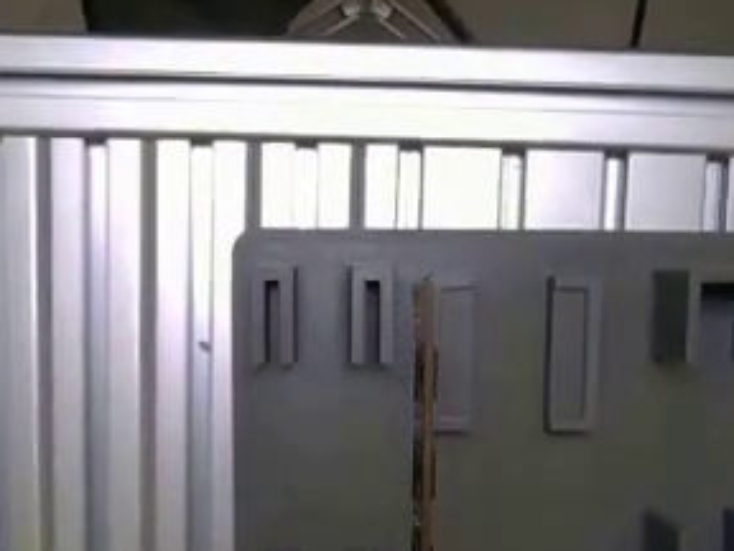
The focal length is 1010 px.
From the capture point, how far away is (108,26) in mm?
1148

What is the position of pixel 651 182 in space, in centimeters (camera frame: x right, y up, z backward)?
(10.9, 3.5, -39.6)

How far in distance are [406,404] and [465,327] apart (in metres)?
0.037

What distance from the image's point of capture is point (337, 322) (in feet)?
1.247

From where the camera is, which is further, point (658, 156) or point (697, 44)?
point (697, 44)

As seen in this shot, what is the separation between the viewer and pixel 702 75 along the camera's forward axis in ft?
1.302

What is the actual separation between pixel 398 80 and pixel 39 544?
0.227m

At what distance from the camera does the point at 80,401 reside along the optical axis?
38.4 cm

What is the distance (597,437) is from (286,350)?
0.125 metres

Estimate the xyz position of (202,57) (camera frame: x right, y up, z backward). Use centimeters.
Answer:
(-6.1, 8.0, -38.7)

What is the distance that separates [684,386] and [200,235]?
19.4 cm

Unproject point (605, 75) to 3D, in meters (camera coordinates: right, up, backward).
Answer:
(0.090, 0.074, -0.395)

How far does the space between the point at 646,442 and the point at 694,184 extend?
0.329 ft

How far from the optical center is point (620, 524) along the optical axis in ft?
1.268

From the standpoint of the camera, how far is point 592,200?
394 millimetres

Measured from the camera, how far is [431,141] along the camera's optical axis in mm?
394

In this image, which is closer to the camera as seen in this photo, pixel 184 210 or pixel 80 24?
pixel 184 210

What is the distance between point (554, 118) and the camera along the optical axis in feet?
1.294

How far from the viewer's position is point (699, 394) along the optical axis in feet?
1.277

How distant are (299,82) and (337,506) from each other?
0.529 feet
